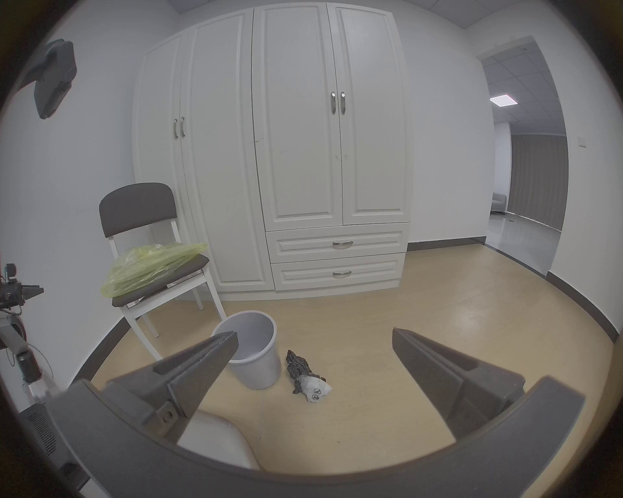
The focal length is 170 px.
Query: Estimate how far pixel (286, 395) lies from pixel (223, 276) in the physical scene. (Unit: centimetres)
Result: about 72.1 cm
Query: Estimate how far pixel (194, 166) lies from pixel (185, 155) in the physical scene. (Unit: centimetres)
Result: about 7.9 cm
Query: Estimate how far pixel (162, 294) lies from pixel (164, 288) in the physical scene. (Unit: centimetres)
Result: about 2.7 cm
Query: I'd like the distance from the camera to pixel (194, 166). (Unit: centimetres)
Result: about 68.4 cm
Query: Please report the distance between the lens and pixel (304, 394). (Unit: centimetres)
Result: about 48.9 cm
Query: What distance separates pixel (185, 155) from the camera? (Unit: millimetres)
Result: about 658 mm
